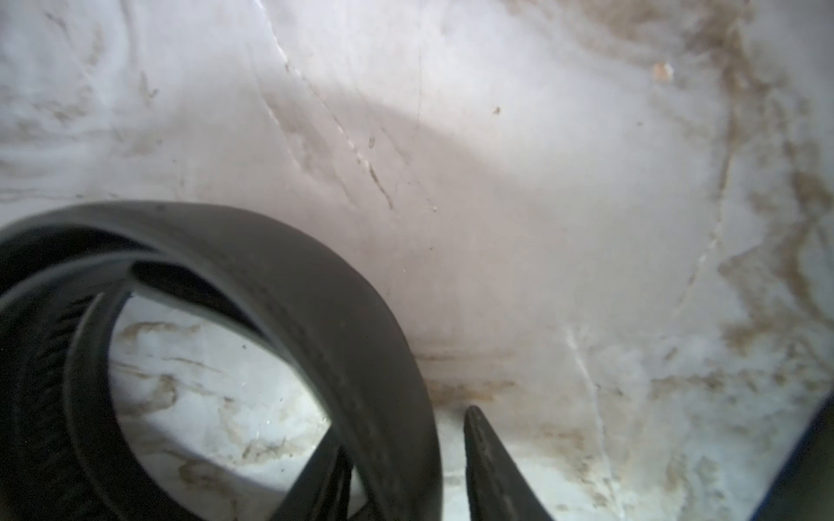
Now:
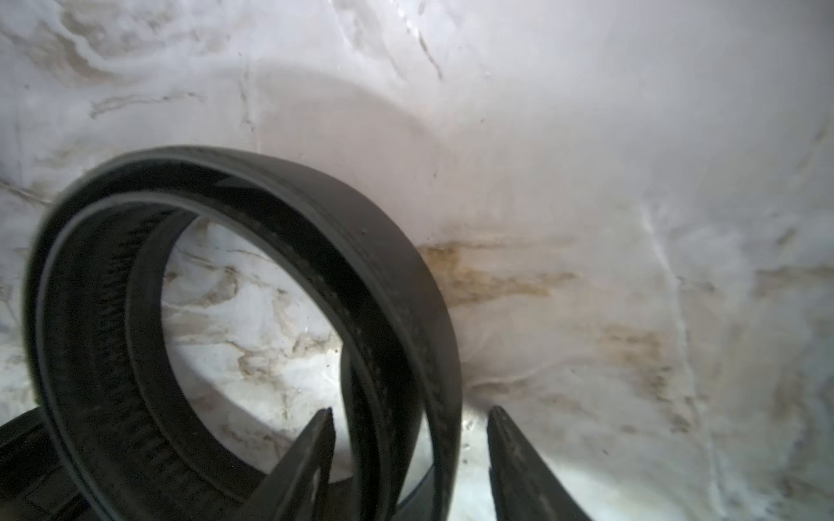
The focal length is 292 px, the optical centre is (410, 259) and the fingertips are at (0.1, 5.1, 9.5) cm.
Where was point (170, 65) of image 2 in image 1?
[85, 162]
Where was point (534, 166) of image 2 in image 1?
[478, 290]
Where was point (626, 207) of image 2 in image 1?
[554, 328]
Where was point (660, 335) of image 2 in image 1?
[583, 430]
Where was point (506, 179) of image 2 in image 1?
[453, 300]
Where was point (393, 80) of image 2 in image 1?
[345, 205]
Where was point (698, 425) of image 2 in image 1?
[614, 500]
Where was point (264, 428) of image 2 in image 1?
out of view
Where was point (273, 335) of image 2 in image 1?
[219, 443]
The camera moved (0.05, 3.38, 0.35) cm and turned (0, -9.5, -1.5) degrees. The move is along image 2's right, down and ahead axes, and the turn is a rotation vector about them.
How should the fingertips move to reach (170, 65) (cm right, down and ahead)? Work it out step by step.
In image 1: (85, 162)
Lens distortion: small
Without the rotation = (85, 162) rotated by (0, 9.5, 1.5) degrees = (179, 169)
Shift in y = 169 − 65 = 104 px
Pixels from centre = 169 − 259 = -90 px
Depth = (focal length × move down − pixels from centre × move ahead) ÷ shift = (292 × 3.38 − (-90) × 0.35) ÷ 104 = (986.96 − (-31.5)) ÷ 104 = 1018.46 ÷ 104 = 9.8 cm
Right of the camera ≈ -8.1 cm
Down from the camera ≈ -6.1 cm
Offset = (right, down, depth) − fingertips = (-8.1, -6.1, 9.8) − (0.1, 5.1, 9.5) = (-8.2, -11.2, 0.3) cm
If I closed now, would that point be between the fingertips? no
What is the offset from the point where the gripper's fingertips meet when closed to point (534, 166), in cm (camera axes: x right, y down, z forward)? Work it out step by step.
In image 1: (478, 290)
Lens distortion: small
Without the rotation = (478, 290) rotated by (0, 9.5, 1.5) degrees = (531, 294)
Shift in y = 294 − 166 = 128 px
Pixels from centre = 294 − 259 = 35 px
Depth = (focal length × move down − pixels from centre × move ahead) ÷ shift = (292 × 3.38 − 35 × 0.35) ÷ 128 = (986.96 − 12.25) ÷ 128 = 974.71 ÷ 128 = 7.6 cm
Right of the camera = (x − centre x) × depth ÷ focal length = (534 − 410) × 7.6 ÷ 292 = 3.2 cm
Down from the camera = (y − centre y) × depth ÷ focal length = (166 − 259) × 7.6 ÷ 292 = -2.4 cm
Offset = (right, down, depth) − fingertips = (3.2, -2.4, 7.6) − (0.1, 5.1, 9.5) = (3.1, -7.5, -1.9) cm
If I closed now, would that point be between the fingertips? no
